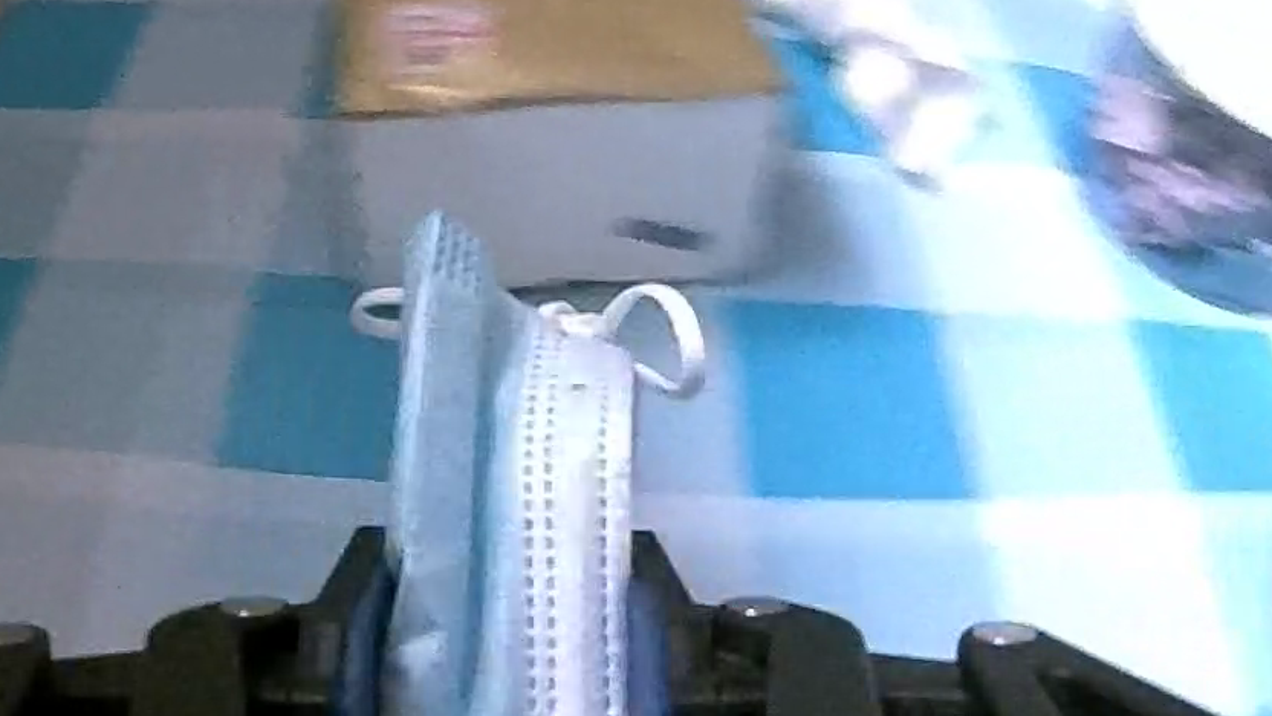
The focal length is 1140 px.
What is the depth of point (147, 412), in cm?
23.4
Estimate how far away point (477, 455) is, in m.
0.143
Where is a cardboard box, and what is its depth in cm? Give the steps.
Position in the image: (551, 61)
Endpoints: (337, 52), (769, 52)
Size in the image = 769 - 337 = 432 px
Real size ≈ 9.0 cm
Distance = focal length · real size / size in the image = 1140 · 9.0 / 432 = 23.8 cm
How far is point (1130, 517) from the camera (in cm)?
22.5
